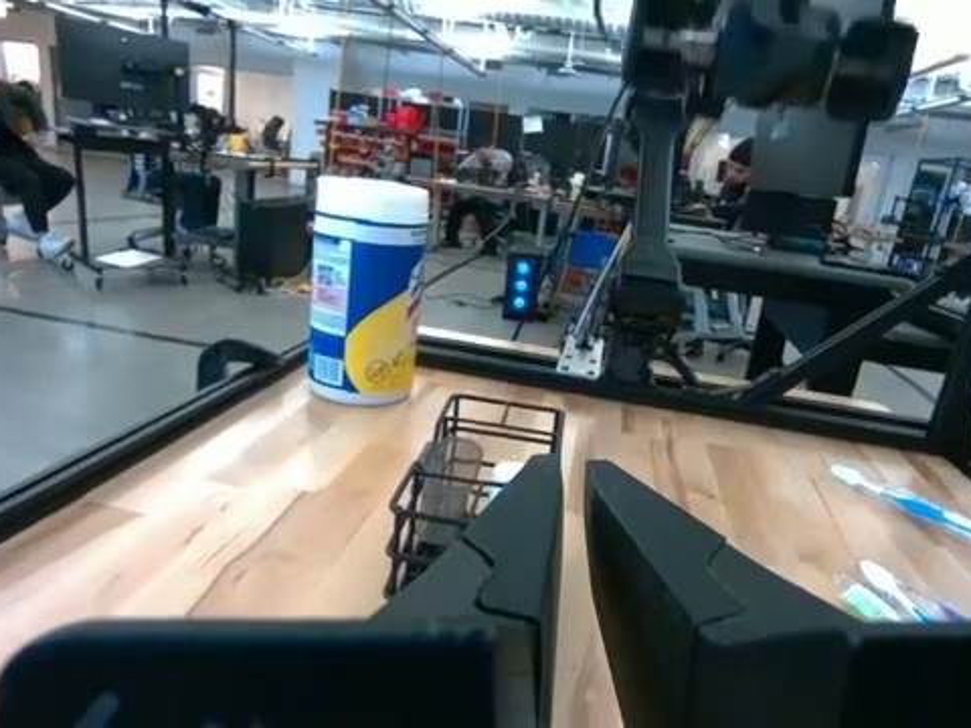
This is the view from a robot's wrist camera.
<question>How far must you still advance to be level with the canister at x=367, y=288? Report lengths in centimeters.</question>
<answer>about 40.6 cm</answer>
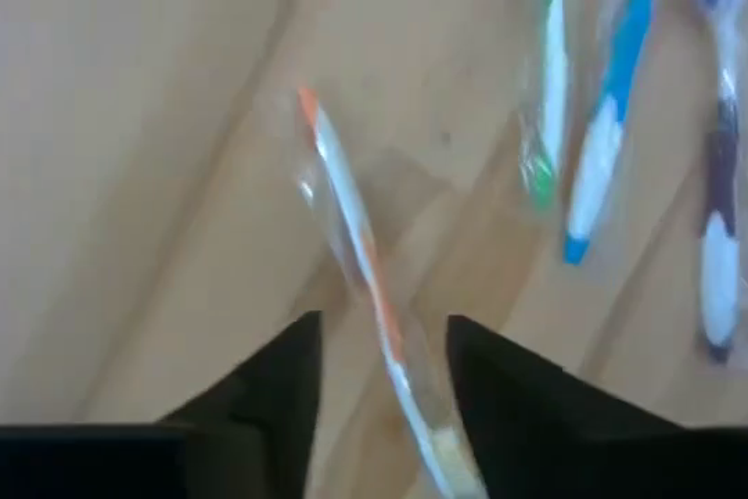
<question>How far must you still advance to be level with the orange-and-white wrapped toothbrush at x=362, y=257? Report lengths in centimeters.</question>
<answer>about 8.0 cm</answer>
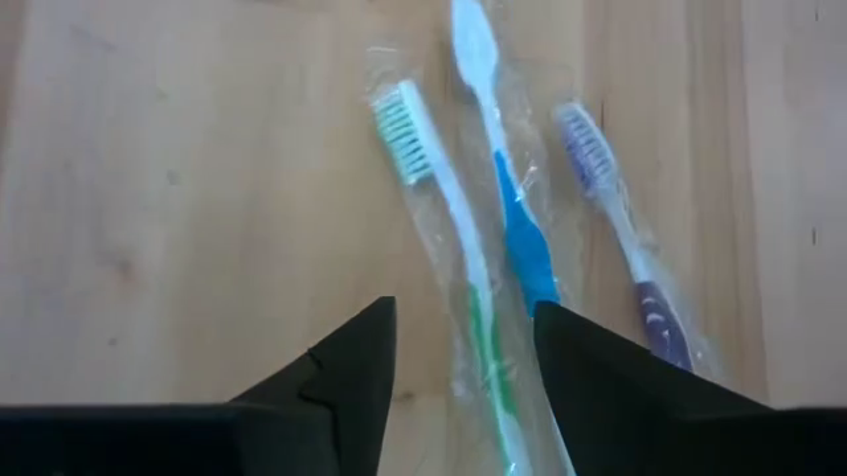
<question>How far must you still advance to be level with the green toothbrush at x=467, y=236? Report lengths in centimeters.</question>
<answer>about 3.1 cm</answer>
